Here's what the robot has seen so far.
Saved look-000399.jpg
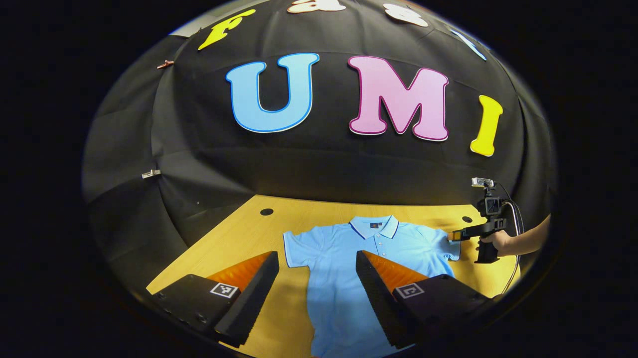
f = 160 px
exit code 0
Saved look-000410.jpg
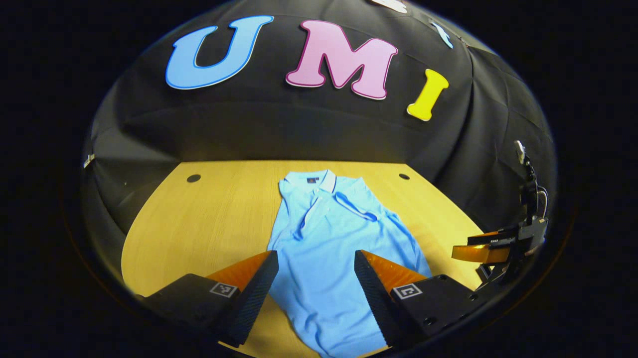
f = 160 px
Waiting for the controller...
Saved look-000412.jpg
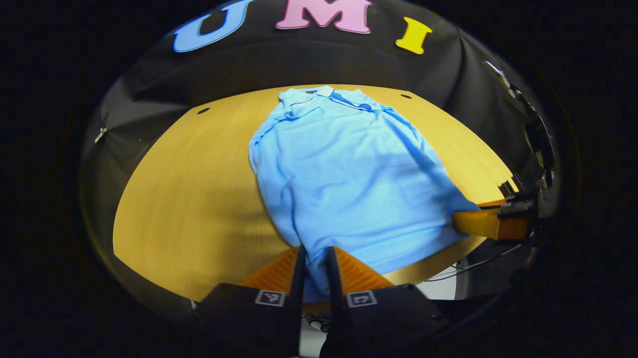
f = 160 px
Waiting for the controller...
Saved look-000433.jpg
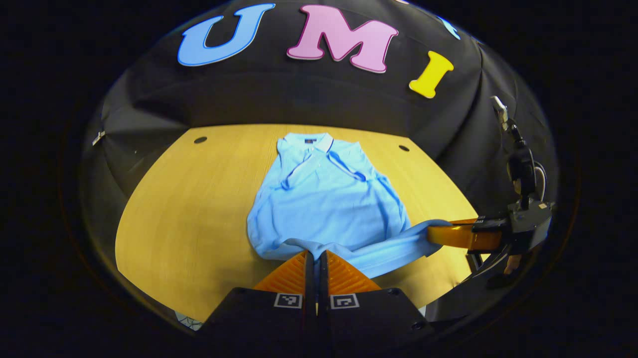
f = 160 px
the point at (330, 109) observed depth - 56.5 centimeters
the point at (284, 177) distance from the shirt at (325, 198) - 11.0 centimeters
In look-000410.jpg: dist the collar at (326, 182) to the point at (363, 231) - 22.4 centimeters
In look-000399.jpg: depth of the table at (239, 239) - 44.1 centimeters
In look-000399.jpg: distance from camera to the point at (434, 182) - 49.9 centimeters
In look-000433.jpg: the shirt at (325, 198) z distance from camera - 33.2 centimeters
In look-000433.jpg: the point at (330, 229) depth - 27.8 centimeters
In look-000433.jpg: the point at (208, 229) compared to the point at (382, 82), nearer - The point at (208, 229)
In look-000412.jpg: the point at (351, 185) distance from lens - 19.4 centimeters
